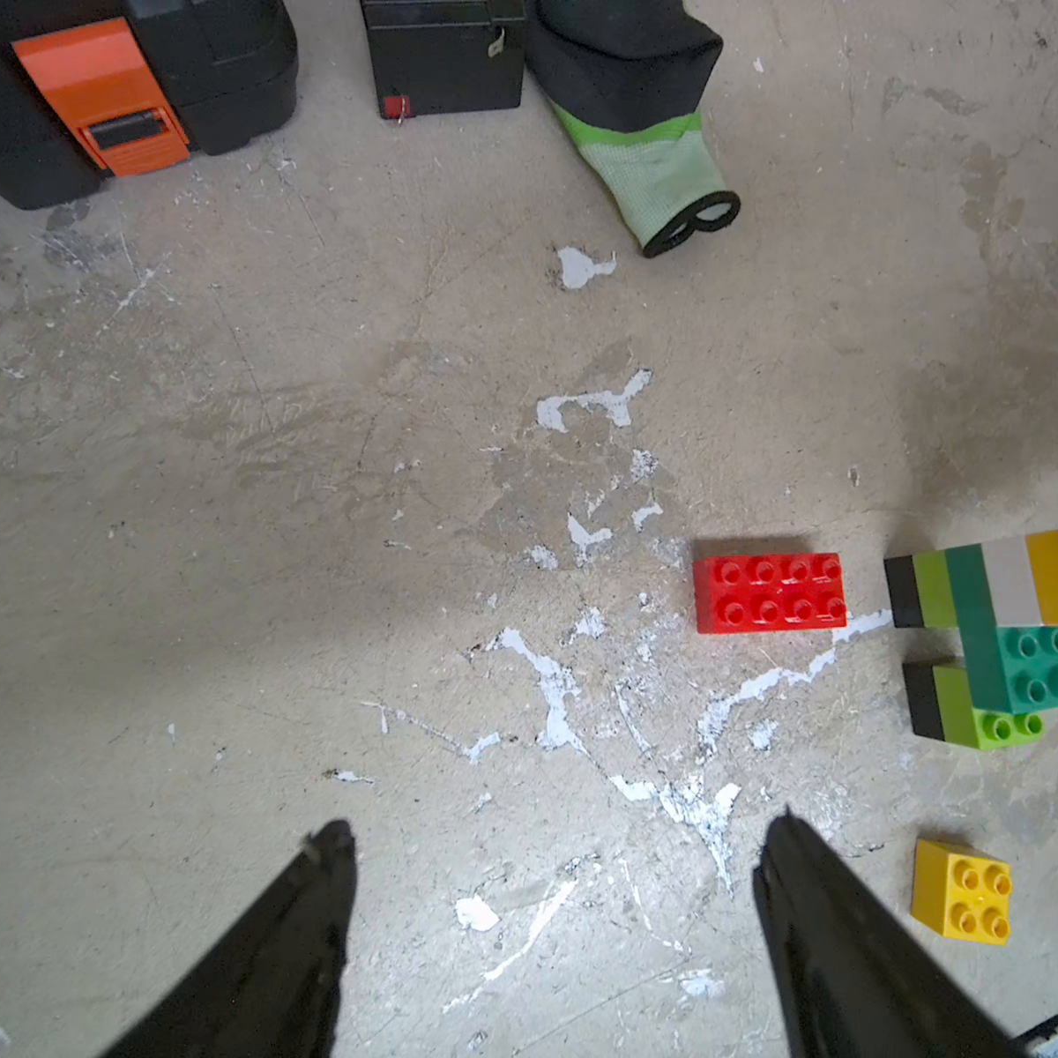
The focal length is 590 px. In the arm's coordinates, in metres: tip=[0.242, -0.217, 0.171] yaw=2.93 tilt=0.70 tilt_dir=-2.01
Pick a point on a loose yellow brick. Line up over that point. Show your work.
Loose yellow brick: pixel (959, 891)
Going straight down, the gripper lands at: (501, 730)
Error right in the image ≈ 0.197 m
Error up in the image ≈ -0.065 m
Image right, in the arm's axes = (cos(yaw), sin(yaw)) = (cos(2.93), sin(2.93)) = (-0.978, 0.210)
Image up, in the arm's axes = (-sin(yaw), cos(yaw)) = (-0.210, -0.978)
Move = error right * image right + error up * image up = 0.197 * (-0.978, 0.210) + (-0.065) * (-0.210, -0.978) = (-0.179, 0.105) m
Goal = tip + move = (0.242, -0.217) + (-0.179, 0.105) = (0.063, -0.112) m
Length of the move = sqrt((-0.179)^2 + 0.105^2) = 0.208 m
Lined up to begin with (within 0.02 m)? 0.208 >= 0.02, so no
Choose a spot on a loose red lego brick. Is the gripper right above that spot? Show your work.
Loose red lego brick: pixel (769, 592)
Going straight down, the gripper lands at: (501, 730)
Error right in the image ≈ 0.115 m
Error up in the image ≈ 0.054 m
Image right, in the arm's axes = (cos(yaw), sin(yaw)) = (cos(2.93), sin(2.93)) = (-0.978, 0.210)
Image up, in the arm's axes = (-sin(yaw), cos(yaw)) = (-0.210, -0.978)
Move = error right * image right + error up * image up = 0.115 * (-0.978, 0.210) + 0.054 * (-0.210, -0.978) = (-0.124, -0.029) m
Goal = tip + move = (0.242, -0.217) + (-0.124, -0.029) = (0.118, -0.246) m
Length of the move = sqrt((-0.124)^2 + (-0.029)^2) = 0.127 m
Lined up (within 0.02 m)? 0.127 >= 0.02, so no
